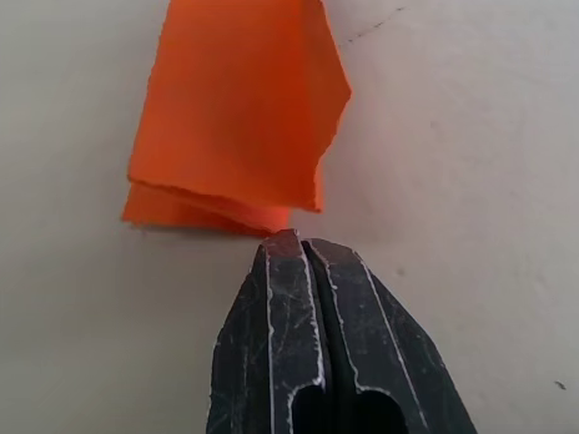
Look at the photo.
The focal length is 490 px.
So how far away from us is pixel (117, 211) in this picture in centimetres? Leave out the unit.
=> 11
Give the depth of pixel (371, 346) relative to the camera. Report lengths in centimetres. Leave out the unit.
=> 6
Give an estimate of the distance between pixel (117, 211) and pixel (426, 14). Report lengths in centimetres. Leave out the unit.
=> 12
